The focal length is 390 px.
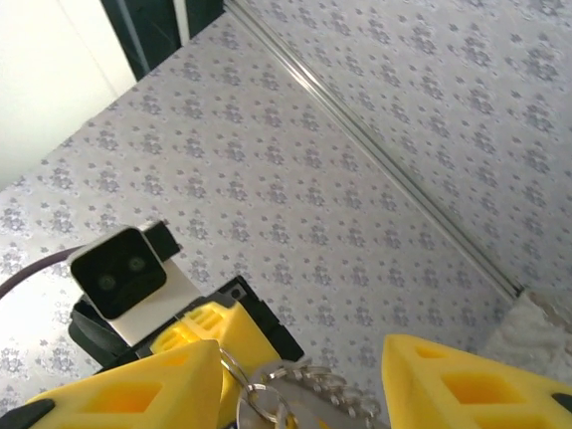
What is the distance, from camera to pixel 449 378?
7.0 cm

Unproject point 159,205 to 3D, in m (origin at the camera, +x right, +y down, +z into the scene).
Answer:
(-0.261, -0.019, 0.812)

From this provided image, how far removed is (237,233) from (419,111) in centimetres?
43.8

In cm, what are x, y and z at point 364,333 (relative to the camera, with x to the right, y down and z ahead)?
(17.3, 26.1, 85.0)

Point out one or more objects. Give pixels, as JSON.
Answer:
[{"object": "keyring", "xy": [319, 391]}]

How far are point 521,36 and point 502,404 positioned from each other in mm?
546

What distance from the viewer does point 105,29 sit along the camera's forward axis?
7.843ft

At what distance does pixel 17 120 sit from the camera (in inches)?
93.22

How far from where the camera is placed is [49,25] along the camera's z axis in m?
2.034

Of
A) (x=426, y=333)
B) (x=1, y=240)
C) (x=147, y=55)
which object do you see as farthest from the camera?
(x=147, y=55)

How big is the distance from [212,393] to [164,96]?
847mm

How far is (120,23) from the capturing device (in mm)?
2662

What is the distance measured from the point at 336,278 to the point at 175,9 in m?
2.598

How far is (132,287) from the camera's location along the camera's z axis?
0.740ft

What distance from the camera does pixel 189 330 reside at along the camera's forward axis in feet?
0.633

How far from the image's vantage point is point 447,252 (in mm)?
909

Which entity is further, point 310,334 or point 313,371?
point 310,334

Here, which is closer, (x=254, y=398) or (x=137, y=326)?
(x=254, y=398)
